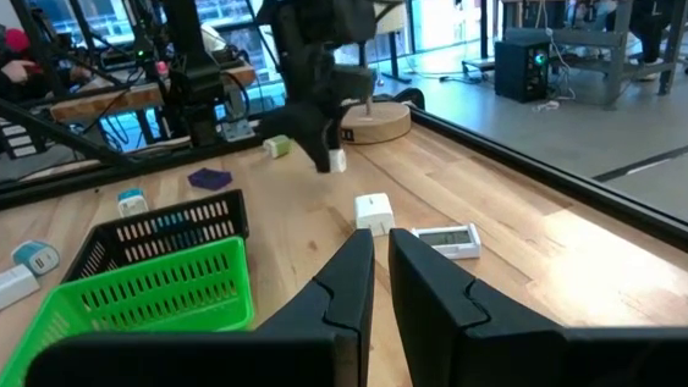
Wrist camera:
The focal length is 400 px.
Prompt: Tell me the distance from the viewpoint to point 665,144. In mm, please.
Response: 2317 mm.

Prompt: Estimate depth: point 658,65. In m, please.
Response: 3.037 m.

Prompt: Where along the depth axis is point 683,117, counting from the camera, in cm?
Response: 261.4 cm.

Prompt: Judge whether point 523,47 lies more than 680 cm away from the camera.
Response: No.

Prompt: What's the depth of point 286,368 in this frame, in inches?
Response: 1.4 in.

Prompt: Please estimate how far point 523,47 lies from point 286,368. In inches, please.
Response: 146.0 in.

